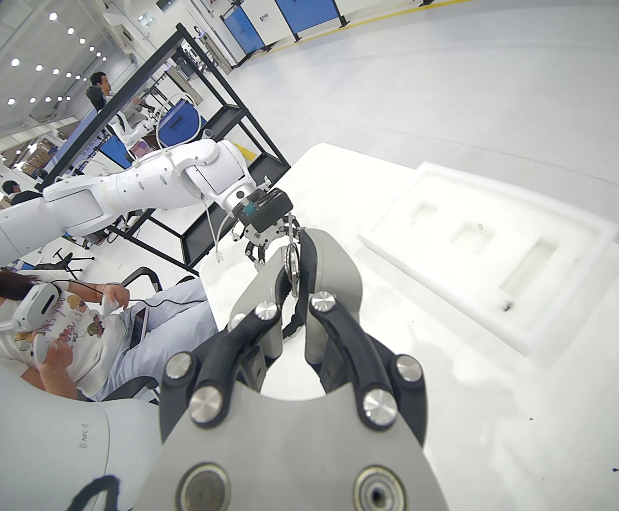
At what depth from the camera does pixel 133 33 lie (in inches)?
170.54

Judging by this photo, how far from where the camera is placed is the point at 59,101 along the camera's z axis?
4457mm

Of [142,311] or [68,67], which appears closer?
[142,311]

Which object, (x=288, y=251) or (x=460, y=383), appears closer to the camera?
(x=288, y=251)

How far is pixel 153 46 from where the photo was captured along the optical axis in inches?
178.90

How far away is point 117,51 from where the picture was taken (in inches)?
180.24

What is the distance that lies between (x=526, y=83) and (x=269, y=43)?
474.1cm

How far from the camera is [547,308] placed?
0.26m

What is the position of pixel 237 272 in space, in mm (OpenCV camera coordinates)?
(-185, 74, 658)

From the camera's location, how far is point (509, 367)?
10.93 inches

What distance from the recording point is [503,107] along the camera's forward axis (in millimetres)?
1098

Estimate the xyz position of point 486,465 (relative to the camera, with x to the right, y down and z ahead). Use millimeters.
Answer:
(219, 259, 241)

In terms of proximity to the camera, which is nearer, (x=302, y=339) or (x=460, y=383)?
(x=460, y=383)

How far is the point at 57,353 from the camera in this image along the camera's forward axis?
0.61 metres

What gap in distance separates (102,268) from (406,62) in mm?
4256

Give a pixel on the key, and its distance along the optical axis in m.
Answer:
(291, 261), 0.114 m

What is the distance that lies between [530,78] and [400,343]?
5.495 ft

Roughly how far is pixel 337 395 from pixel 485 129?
4.957 ft
